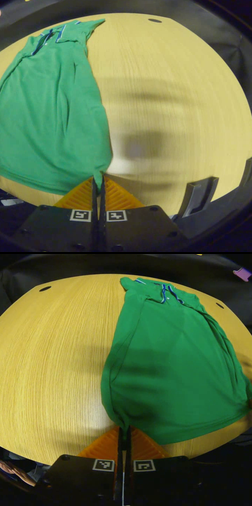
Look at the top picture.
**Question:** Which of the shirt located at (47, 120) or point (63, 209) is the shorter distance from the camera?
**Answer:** Point (63, 209) is closest.

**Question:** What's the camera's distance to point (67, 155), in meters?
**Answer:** The camera is 0.144 m from point (67, 155).

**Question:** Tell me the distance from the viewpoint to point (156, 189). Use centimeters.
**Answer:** 14.0 cm from the camera.

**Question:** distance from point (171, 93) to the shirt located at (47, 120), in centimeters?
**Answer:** My estimate is 19.9 cm.

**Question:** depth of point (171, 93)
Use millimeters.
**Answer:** 175 mm from the camera.

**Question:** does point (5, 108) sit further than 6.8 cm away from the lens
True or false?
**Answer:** true

